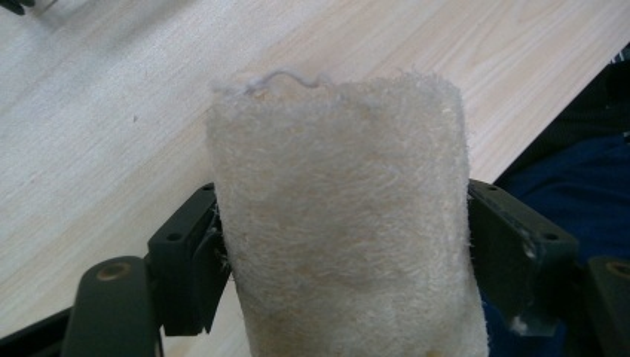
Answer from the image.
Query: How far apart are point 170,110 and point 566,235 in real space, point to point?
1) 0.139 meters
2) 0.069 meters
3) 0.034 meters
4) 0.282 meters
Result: 1
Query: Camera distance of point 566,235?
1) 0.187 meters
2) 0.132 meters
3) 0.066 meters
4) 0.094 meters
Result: 3
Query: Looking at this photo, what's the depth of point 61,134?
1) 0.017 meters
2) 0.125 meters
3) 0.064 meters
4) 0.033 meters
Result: 2
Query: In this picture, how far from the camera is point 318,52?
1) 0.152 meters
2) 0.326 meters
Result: 1
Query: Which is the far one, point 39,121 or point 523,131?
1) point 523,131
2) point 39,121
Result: 1
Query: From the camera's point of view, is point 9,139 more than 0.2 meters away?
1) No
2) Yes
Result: 1
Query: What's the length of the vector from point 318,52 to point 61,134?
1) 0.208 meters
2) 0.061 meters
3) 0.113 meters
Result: 3
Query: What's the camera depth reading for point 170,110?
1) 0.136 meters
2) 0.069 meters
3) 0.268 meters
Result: 1
